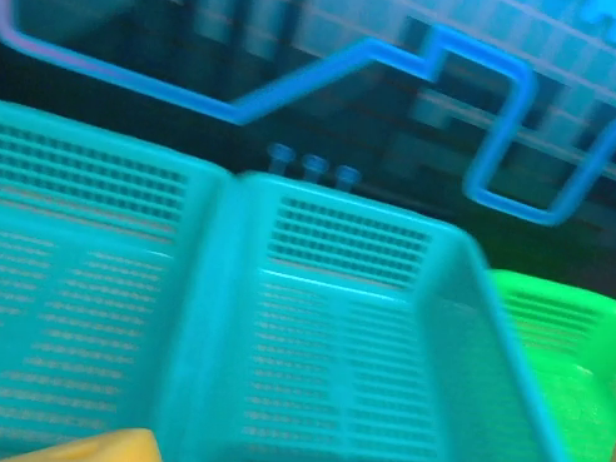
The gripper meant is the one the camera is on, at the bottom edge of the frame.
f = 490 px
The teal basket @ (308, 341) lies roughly 0.399 m from the fingertips.
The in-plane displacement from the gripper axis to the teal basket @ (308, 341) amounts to 0.075 m to the left and 0.203 m down.
